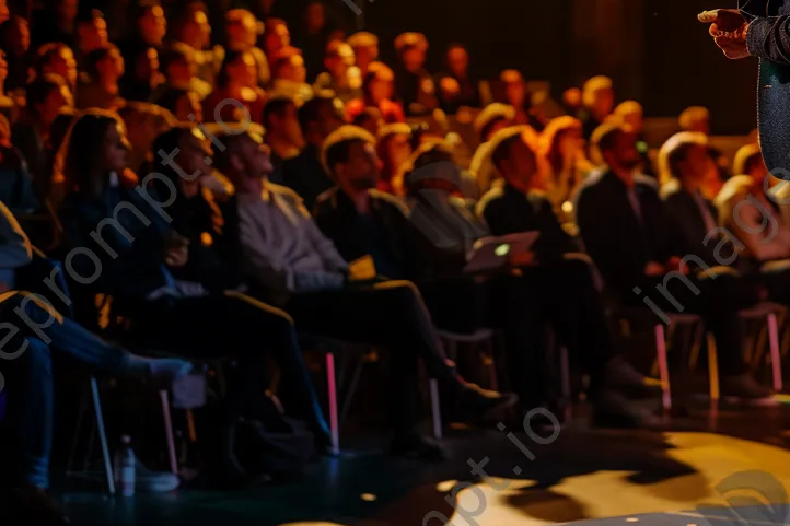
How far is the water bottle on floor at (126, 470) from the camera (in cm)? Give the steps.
Edge pixels: (126, 435), (125, 497)
Real span ≈ 19.4 cm
Span in the image = √((126 - 125)² + (497 - 435)²) = 62 px
Focal length ≈ 1690 px
Depth = focal length × real span / span in the image = 1690 × 19.4 / 62 = 528.8 cm
